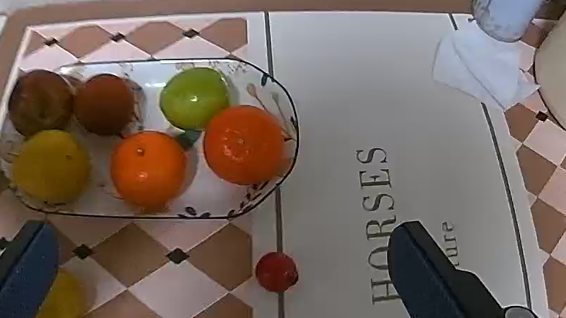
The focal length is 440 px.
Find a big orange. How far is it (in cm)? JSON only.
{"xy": [147, 161], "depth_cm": 32.8}
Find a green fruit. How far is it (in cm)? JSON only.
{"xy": [195, 94], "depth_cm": 35.9}
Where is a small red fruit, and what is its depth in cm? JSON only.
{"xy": [278, 273], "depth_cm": 30.5}
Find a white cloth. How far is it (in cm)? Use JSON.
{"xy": [474, 62], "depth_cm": 40.9}
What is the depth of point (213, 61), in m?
0.412
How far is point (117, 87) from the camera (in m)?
0.372
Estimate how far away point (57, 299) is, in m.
0.283
